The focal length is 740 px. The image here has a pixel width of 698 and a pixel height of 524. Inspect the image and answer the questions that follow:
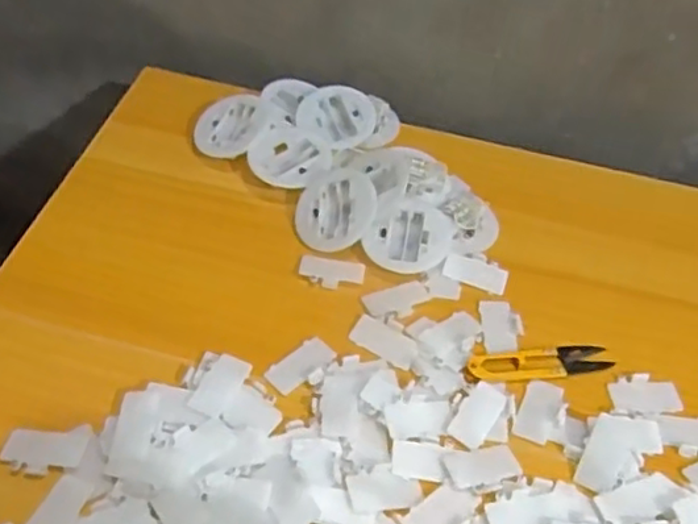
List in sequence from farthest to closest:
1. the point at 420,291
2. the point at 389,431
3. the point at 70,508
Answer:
the point at 420,291 → the point at 389,431 → the point at 70,508

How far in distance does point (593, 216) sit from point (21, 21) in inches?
22.95

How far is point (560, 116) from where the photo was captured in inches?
27.50

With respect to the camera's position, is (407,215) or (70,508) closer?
(70,508)

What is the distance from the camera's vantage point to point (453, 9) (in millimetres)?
657

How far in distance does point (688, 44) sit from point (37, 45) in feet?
2.012

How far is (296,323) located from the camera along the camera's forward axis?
519 mm

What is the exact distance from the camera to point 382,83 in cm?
71.0

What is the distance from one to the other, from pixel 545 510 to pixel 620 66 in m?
0.400

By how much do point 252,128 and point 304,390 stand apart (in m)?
0.248

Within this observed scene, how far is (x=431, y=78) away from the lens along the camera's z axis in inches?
27.50

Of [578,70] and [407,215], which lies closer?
[407,215]

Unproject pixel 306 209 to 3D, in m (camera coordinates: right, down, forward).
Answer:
(-0.033, -0.040, 0.577)

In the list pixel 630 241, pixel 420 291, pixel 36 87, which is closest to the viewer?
pixel 420 291

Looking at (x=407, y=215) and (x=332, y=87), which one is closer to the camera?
(x=407, y=215)

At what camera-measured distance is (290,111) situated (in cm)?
64.0

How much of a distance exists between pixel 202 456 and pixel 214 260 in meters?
0.168

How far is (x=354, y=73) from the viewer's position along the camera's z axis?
708 mm

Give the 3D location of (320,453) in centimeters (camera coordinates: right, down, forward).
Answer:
(-1.7, 11.6, 44.6)

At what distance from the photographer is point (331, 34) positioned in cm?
68.8

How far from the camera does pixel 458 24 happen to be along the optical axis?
66.3 centimetres

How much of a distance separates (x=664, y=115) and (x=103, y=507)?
571 mm

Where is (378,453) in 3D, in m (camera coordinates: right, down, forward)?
(0.018, 0.118, 0.454)
